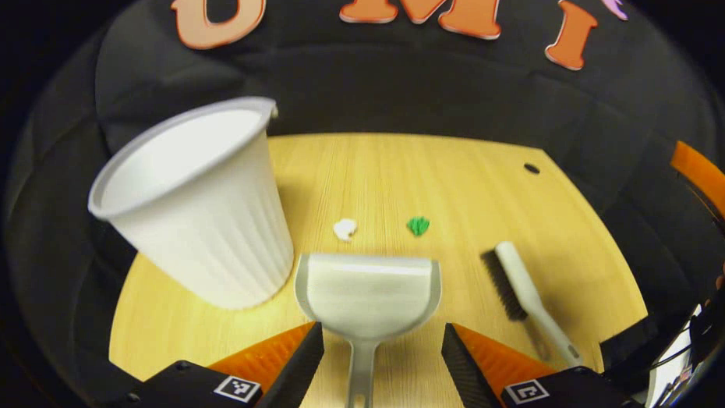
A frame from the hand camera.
Estimate the true distance between the spot at (483, 201) and the white scrap near (344, 228). Use centimetres. Format: JSON
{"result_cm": 27.0}

Range to the green scrap near (419, 225) (centimetres)? Format: JSON
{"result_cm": 37.9}

From the viewpoint of this shot, is the small broom near (525, 296) under 20 centimetres away? Format: JSON
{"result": false}

camera distance: the spot at (543, 185) less than the white scrap near (344, 228)? Format: JSON
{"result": false}

what is distance of the spot at (397, 204) to the camera
Use centimetres. Format: JSON
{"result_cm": 42.9}

